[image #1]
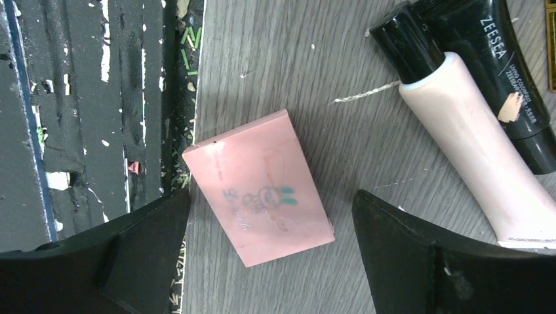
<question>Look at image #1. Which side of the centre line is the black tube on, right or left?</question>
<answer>right</answer>
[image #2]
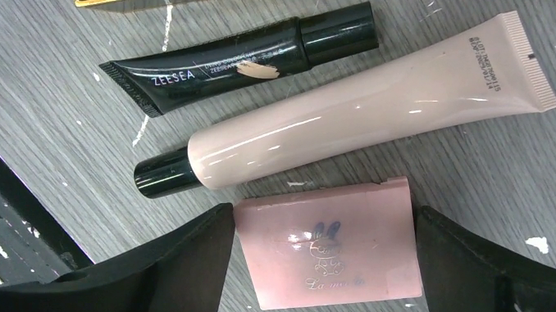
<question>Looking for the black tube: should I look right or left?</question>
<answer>left</answer>
